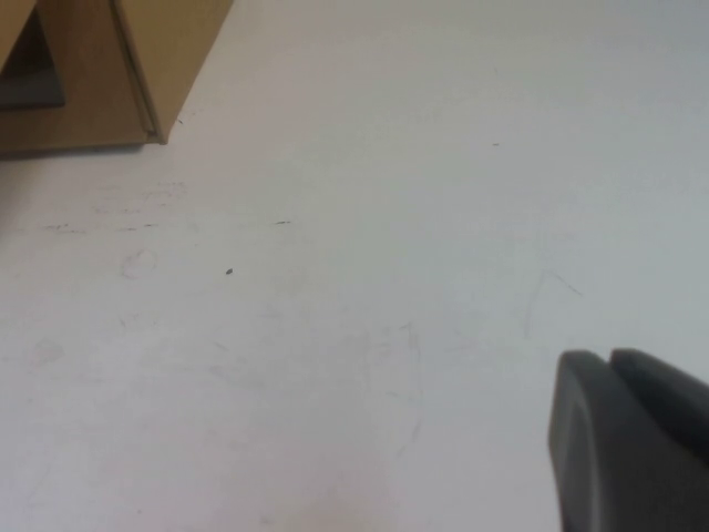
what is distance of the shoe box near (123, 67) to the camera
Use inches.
16.9 in

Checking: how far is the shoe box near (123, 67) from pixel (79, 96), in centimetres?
4.1 cm

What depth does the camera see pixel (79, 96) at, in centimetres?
44.5 cm

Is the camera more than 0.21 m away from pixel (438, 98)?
yes

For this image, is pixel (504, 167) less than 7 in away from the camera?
no

